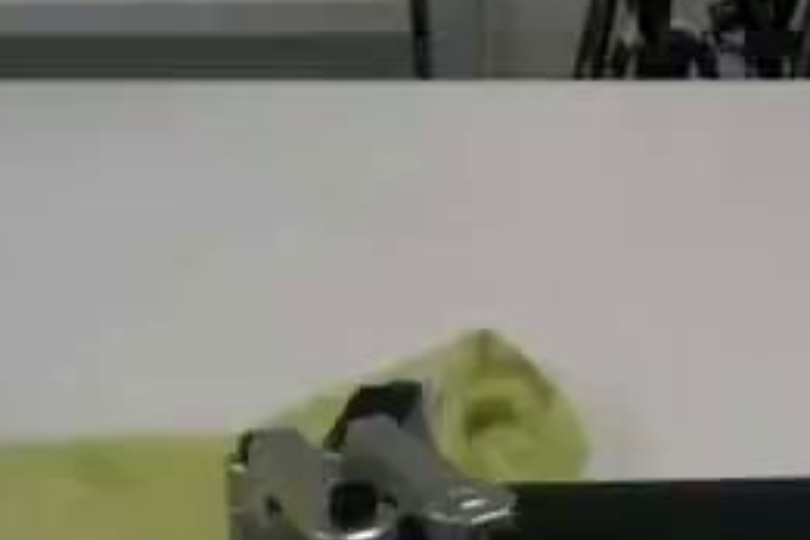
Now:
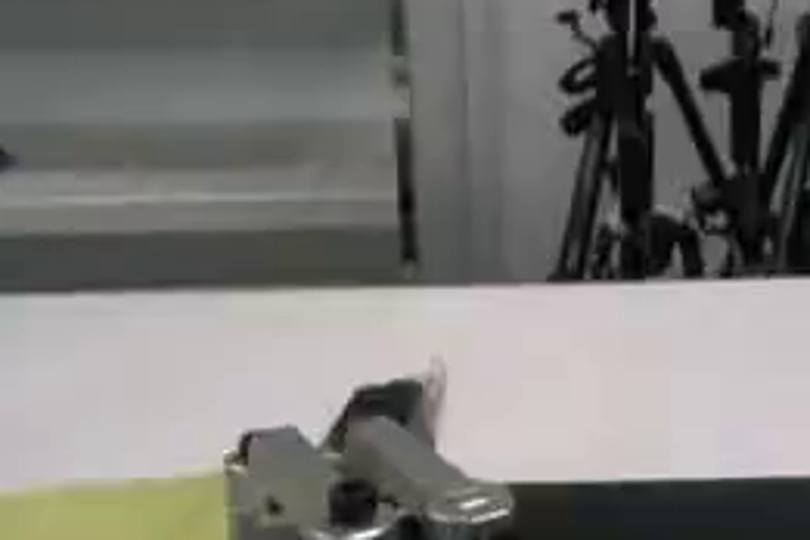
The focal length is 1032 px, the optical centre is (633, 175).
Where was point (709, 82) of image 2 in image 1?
out of view
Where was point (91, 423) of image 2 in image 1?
[104, 205]
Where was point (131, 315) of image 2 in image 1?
[141, 105]
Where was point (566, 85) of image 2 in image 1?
out of view
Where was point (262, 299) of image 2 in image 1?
[272, 93]
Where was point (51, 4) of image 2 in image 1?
out of view
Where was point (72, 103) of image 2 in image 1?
out of view
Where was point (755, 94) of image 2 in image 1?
out of view
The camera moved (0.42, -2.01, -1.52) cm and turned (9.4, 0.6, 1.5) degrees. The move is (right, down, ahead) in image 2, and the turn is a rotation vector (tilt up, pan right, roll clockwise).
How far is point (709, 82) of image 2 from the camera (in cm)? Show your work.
In image 1: out of view, so can't triangulate
Depth by eye ~ 125.0 cm
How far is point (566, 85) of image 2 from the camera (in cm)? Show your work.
In image 1: out of view, so can't triangulate
Depth by eye ~ 145.8 cm
